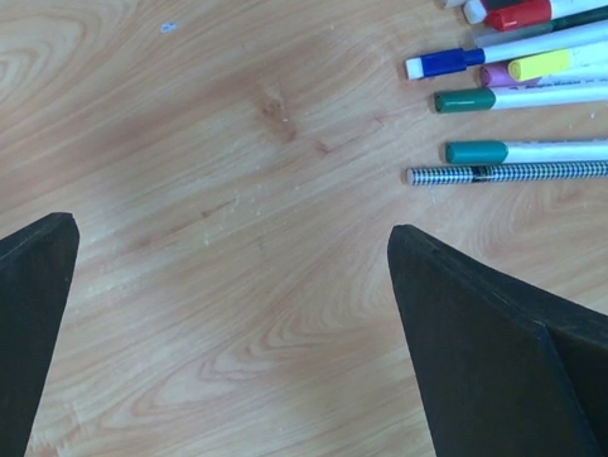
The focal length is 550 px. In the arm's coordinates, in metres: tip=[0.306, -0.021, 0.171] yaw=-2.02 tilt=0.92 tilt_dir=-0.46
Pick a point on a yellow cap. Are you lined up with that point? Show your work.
Yellow cap: at (546, 63)
Where the gripper would land, going straight down: (227, 205)
Offset right in the picture ≈ 0.174 m
Offset up in the picture ≈ 0.082 m
Picture right, in the arm's axes = (cos(yaw), sin(yaw)) = (cos(-2.02), sin(-2.02)) = (-0.434, -0.901)
Picture up, in the arm's axes = (-sin(yaw), cos(yaw)) = (0.901, -0.434)
Move = offset right × picture right + offset up × picture up = 0.174 × (-0.434, -0.901) + 0.082 × (0.901, -0.434) = (-0.002, -0.192) m
Goal = tip + move = (0.306, -0.021) + (-0.002, -0.192) = (0.304, -0.213) m
Length of the move = √((-0.002)² + (-0.192)²) = 0.192 m
Lined up (within 0.02 m)? 0.192 ≥ 0.02, so no
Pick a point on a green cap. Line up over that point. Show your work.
Green cap: at (476, 99)
Where the gripper would land, going straight down: (227, 205)
Offset right in the picture ≈ 0.138 m
Offset up in the picture ≈ 0.063 m
Picture right, in the arm's axes = (cos(yaw), sin(yaw)) = (cos(-2.02), sin(-2.02)) = (-0.434, -0.901)
Picture up, in the arm's axes = (-sin(yaw), cos(yaw)) = (0.901, -0.434)
Move = offset right × picture right + offset up × picture up = 0.138 × (-0.434, -0.901) + 0.063 × (0.901, -0.434) = (-0.003, -0.152) m
Goal = tip + move = (0.306, -0.021) + (-0.003, -0.152) = (0.303, -0.173) m
Length of the move = √((-0.003)² + (-0.152)²) = 0.152 m
Already lined up (within 0.02 m)? 0.152 ≥ 0.02, so no
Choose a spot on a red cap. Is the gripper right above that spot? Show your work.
Red cap: at (531, 13)
Where the gripper would land, going straight down: (227, 205)
Offset right in the picture ≈ 0.166 m
Offset up in the picture ≈ 0.110 m
Picture right, in the arm's axes = (cos(yaw), sin(yaw)) = (cos(-2.02), sin(-2.02)) = (-0.434, -0.901)
Picture up, in the arm's axes = (-sin(yaw), cos(yaw)) = (0.901, -0.434)
Move = offset right × picture right + offset up × picture up = 0.166 × (-0.434, -0.901) + 0.110 × (0.901, -0.434) = (0.027, -0.197) m
Goal = tip + move = (0.306, -0.021) + (0.027, -0.197) = (0.333, -0.218) m
Length of the move = √(0.027² + (-0.197)²) = 0.199 m
Lined up (within 0.02 m)? 0.199 ≥ 0.02, so no
